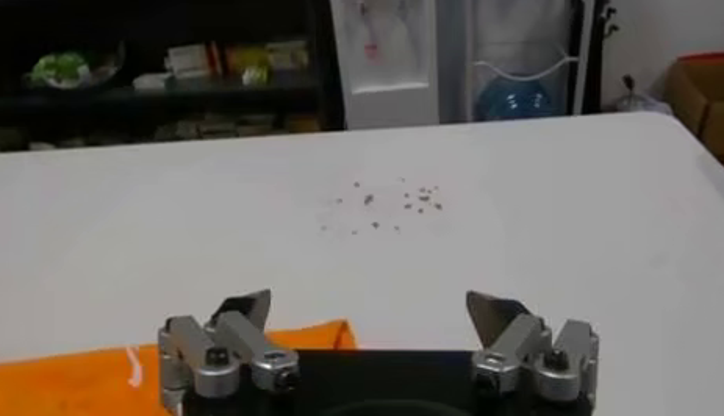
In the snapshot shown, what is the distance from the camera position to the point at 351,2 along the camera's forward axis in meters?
1.451

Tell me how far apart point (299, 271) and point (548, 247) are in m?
0.208

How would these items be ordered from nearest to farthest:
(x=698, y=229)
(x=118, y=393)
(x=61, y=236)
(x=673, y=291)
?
1. (x=118, y=393)
2. (x=673, y=291)
3. (x=698, y=229)
4. (x=61, y=236)

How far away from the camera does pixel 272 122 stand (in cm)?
199.8

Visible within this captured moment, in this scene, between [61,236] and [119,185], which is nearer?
[61,236]

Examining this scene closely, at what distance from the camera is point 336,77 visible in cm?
179.3

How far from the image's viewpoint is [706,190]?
470 mm

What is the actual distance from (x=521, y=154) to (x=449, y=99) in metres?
1.452

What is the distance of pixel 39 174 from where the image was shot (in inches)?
24.75

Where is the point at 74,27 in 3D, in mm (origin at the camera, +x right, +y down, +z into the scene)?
(-1120, -702, 1921)

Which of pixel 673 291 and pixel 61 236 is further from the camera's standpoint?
pixel 61 236

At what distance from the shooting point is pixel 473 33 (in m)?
1.678

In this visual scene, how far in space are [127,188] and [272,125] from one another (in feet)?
4.723

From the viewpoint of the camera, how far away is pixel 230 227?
0.497 meters

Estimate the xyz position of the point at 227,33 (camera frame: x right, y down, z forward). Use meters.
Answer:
(-0.507, -0.656, 1.891)

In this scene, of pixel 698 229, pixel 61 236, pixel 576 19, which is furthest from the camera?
pixel 576 19

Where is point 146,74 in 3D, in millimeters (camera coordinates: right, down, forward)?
(-858, -531, 1987)

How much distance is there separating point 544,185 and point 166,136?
5.930ft

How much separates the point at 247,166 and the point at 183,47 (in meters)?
1.435

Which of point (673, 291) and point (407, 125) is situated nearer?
point (673, 291)

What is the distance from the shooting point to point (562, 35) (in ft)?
5.941

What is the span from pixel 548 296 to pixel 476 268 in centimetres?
5.9

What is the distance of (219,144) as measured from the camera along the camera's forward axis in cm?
64.1
